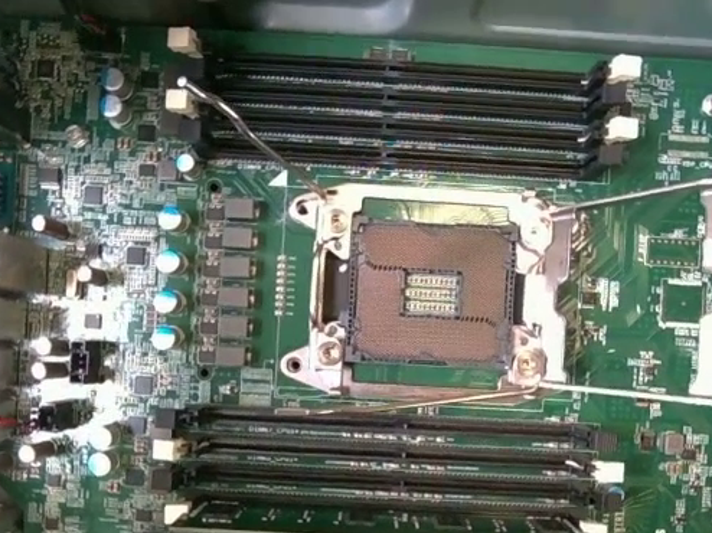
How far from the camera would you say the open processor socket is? 8.1 inches
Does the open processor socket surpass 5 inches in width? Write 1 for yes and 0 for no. 0
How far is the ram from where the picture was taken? 7.5 inches
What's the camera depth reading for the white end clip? 7.3 inches
